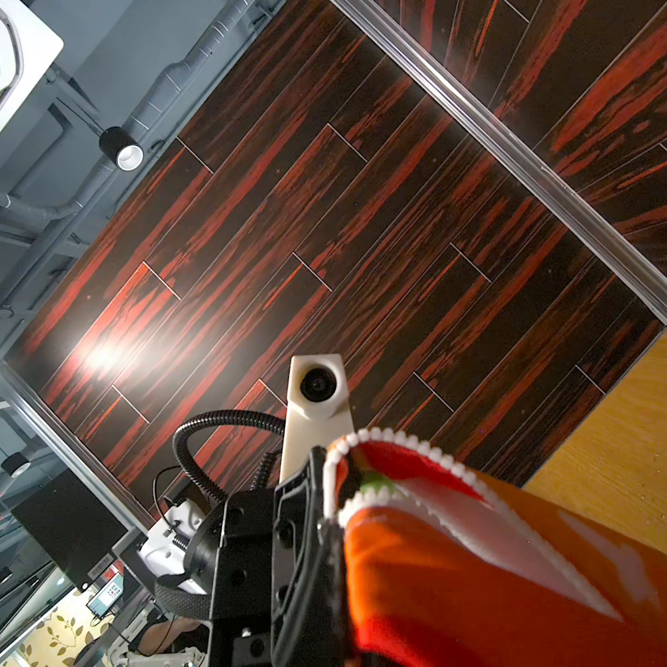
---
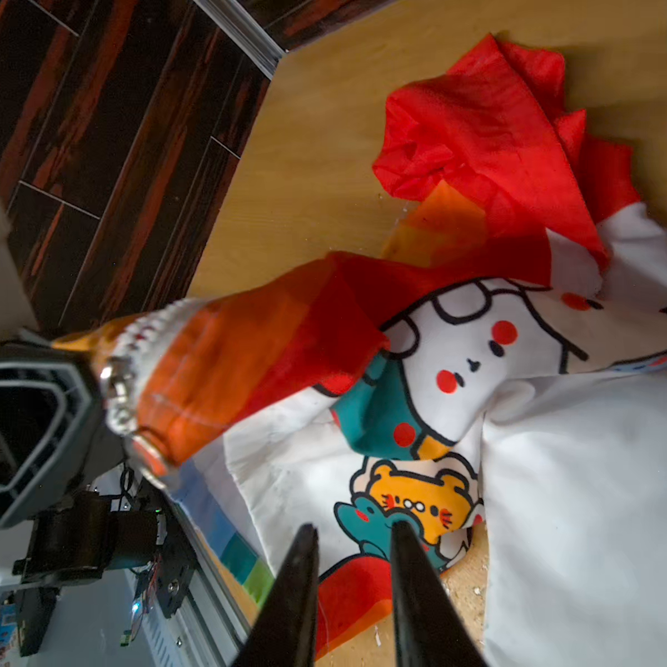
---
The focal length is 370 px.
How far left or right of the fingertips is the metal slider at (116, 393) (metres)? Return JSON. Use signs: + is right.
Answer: {"right_m": -0.068}
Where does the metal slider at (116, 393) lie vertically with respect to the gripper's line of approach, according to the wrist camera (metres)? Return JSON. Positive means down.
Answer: {"down_m": -0.022}
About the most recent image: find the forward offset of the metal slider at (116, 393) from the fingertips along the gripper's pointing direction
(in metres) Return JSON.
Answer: {"value_m": 0.029}
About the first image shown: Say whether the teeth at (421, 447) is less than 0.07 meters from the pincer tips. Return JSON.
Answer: {"value": true}
